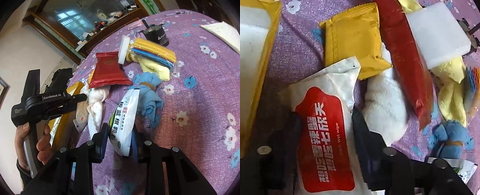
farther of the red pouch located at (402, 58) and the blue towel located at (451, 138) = blue towel
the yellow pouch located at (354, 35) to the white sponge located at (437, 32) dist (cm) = 11.4
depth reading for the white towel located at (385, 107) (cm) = 14.0
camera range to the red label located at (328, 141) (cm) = 10.6
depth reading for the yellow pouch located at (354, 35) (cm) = 14.7
